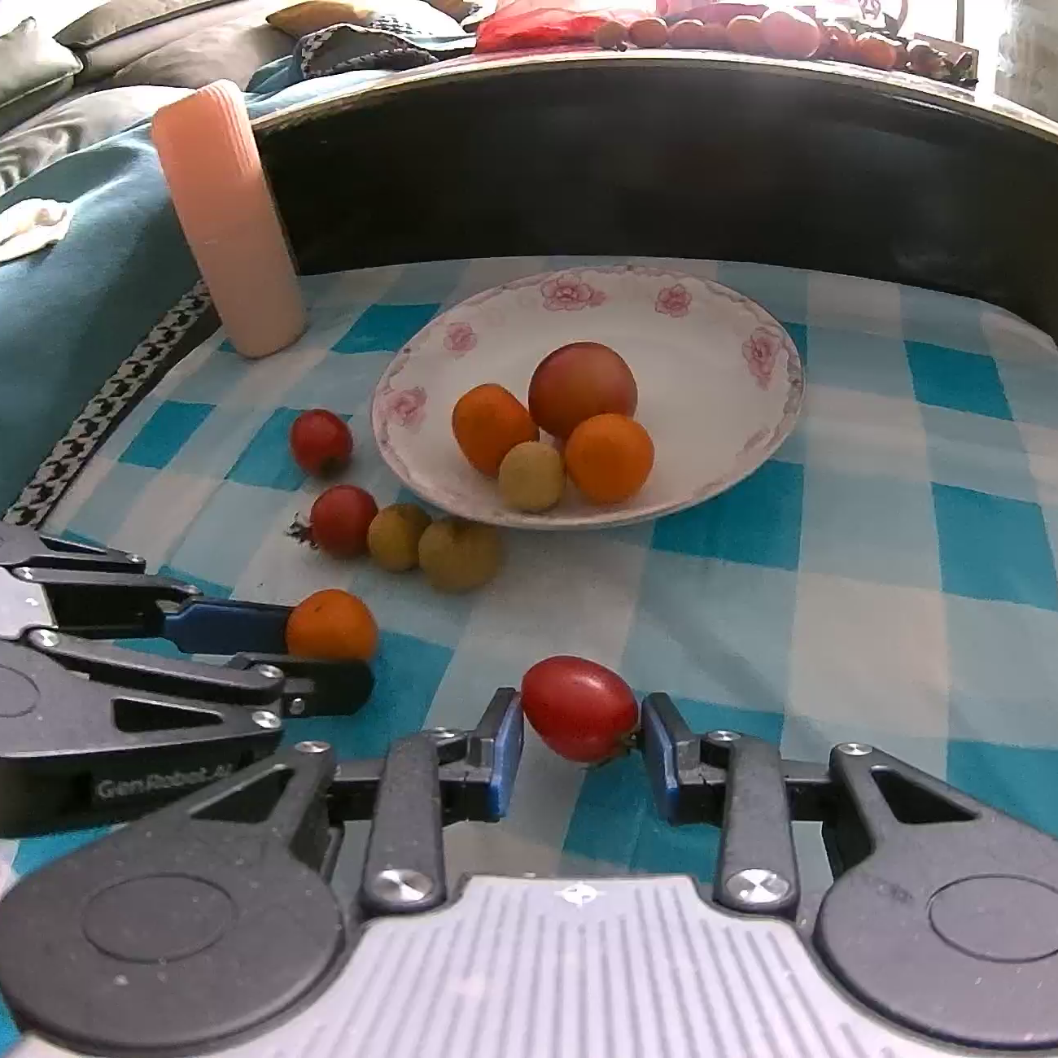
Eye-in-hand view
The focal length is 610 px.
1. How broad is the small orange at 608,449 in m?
About 0.031 meters.
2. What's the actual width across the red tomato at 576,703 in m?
About 0.028 meters.
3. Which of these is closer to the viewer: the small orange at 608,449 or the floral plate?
The small orange.
